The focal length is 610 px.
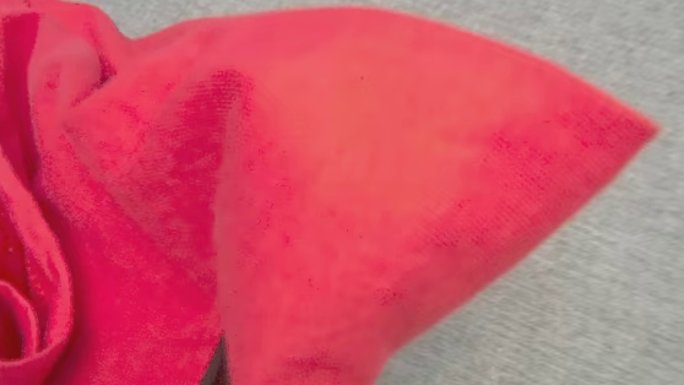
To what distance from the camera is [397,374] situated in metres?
0.165

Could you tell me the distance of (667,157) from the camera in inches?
7.25

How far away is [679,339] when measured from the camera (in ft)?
0.536

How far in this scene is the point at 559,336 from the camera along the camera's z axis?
0.544 ft

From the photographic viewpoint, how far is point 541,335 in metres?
0.166

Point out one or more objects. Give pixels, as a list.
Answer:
- garment [207,202]
